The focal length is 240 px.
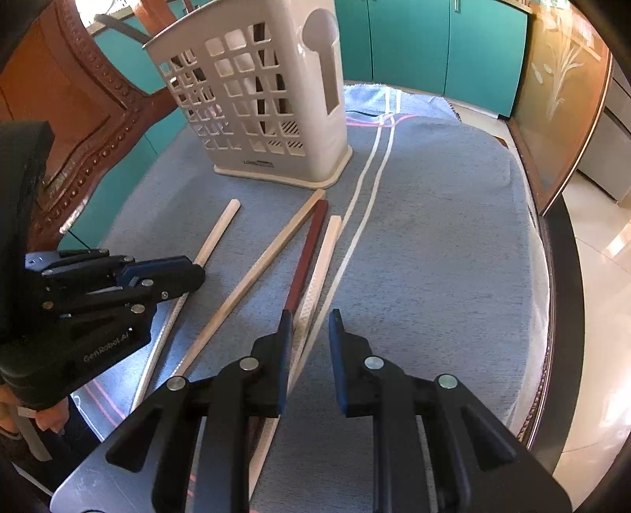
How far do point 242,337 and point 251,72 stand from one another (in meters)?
0.160

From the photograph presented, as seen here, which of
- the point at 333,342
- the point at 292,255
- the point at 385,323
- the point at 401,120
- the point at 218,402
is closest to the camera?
the point at 218,402

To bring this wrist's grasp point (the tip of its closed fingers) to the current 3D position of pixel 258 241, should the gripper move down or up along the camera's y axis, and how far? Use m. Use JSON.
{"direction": "up", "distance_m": 0.047}

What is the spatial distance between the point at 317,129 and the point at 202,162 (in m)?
0.145

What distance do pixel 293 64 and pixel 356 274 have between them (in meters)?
0.125

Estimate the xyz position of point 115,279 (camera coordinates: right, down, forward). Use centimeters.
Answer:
(-12.3, 1.5, 11.4)

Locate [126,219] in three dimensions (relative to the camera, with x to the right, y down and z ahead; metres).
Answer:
(-0.192, -0.037, 0.195)

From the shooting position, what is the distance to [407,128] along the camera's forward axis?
7.53 inches

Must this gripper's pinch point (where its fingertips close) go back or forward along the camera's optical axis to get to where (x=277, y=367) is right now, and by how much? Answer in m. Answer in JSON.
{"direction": "back", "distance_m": 0.055}

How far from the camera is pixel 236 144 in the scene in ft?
0.587

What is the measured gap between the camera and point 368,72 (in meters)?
1.051

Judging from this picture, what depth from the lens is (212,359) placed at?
5.17 inches

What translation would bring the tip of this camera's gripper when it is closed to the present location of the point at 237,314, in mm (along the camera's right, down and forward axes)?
(-48, 0, 15)

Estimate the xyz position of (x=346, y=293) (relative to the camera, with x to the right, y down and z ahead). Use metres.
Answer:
(0.019, 0.021, 0.136)

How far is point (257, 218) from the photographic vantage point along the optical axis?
0.180 metres

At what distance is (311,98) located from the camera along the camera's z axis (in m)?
0.122

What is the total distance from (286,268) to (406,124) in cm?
17.4

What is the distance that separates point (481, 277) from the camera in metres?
0.122

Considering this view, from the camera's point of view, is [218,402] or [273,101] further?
[273,101]

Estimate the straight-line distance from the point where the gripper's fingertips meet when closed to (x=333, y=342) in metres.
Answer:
0.035

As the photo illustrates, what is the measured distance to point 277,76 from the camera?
0.112 metres

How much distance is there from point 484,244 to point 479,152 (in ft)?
0.262

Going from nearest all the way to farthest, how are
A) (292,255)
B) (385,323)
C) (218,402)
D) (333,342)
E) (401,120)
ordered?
(218,402)
(333,342)
(385,323)
(292,255)
(401,120)

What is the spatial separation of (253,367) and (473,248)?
0.469 ft

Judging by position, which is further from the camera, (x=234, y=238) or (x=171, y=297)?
(x=234, y=238)

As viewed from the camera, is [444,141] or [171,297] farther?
[444,141]

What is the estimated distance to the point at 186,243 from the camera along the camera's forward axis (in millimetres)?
175
